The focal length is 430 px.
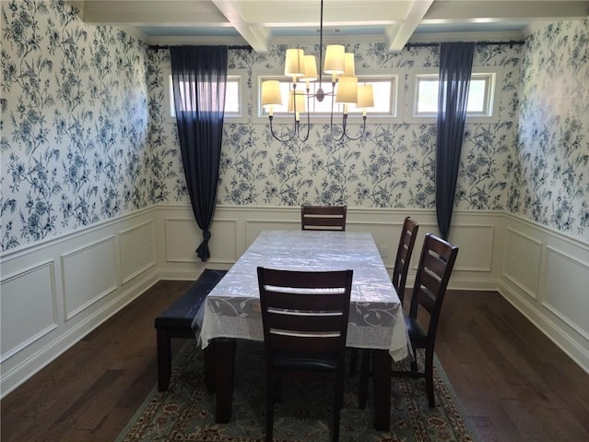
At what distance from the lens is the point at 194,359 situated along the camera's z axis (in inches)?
116

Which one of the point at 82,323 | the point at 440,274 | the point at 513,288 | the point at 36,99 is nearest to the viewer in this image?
the point at 440,274

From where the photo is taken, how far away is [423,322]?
3606 millimetres

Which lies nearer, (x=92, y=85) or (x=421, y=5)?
(x=421, y=5)

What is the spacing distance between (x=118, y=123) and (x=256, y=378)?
8.30ft

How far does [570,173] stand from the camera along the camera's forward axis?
3199mm

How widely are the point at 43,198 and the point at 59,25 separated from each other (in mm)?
1189

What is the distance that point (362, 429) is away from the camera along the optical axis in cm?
220

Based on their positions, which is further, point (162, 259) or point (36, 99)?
point (162, 259)

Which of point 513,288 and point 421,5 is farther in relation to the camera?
point 513,288

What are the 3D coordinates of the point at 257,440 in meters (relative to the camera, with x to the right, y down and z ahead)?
(-0.18, 1.10, 2.14)

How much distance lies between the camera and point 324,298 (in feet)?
6.11

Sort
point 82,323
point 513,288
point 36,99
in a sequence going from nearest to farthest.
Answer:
point 36,99 → point 82,323 → point 513,288

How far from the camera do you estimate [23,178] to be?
103 inches

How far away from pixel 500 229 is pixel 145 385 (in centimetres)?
362

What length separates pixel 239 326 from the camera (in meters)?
2.08

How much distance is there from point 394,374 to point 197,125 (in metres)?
3.12

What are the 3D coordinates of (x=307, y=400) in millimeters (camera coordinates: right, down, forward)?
(74, 1033, 2451)

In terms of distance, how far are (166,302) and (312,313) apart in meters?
2.49

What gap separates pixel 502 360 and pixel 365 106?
1.99m

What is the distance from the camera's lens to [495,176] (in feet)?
14.2

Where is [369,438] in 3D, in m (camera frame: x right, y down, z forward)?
(0.37, 1.09, 2.14)

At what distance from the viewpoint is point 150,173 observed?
4.52 m
